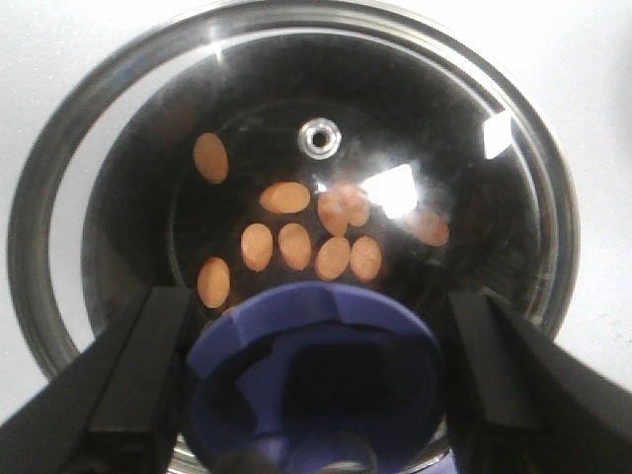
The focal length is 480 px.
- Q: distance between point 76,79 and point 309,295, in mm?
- Approximately 220 millimetres.
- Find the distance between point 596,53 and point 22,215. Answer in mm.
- Approximately 300 millimetres.
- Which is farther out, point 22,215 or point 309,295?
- Point 22,215.
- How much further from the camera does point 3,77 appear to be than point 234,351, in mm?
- Approximately 160 millimetres.
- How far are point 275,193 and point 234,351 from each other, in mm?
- Approximately 173 millimetres.
